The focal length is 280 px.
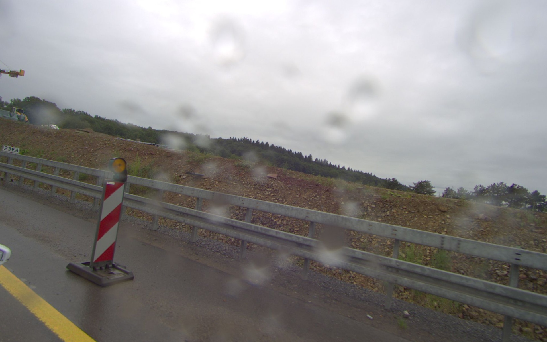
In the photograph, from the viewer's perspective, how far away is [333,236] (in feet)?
33.0

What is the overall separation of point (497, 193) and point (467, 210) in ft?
293

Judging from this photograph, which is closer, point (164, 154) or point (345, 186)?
point (345, 186)

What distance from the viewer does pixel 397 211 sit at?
411 inches

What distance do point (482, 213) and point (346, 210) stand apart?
4596 millimetres

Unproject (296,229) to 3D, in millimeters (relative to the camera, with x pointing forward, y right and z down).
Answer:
(10574, 820, 1851)

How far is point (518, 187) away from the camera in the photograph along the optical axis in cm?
7438

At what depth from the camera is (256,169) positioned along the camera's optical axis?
604 inches

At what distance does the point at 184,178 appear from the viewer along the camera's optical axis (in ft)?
50.9

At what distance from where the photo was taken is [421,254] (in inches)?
305

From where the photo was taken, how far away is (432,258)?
814 centimetres

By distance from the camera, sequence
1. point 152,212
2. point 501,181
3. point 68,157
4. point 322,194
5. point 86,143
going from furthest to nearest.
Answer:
1. point 501,181
2. point 86,143
3. point 68,157
4. point 322,194
5. point 152,212

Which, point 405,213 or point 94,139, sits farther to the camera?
point 94,139

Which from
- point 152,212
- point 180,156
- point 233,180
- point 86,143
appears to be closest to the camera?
point 152,212

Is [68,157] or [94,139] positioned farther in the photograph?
[94,139]

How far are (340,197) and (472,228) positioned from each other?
4.63 meters

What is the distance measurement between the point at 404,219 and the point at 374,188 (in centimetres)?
245

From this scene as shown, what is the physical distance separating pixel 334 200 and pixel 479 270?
17.8ft

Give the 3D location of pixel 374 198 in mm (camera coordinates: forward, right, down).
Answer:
(11484, 4086, 762)

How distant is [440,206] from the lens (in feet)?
33.1

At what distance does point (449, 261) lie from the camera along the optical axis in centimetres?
772

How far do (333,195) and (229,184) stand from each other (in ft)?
17.0

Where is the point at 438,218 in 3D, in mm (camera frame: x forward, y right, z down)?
(9729, 5673, 1331)
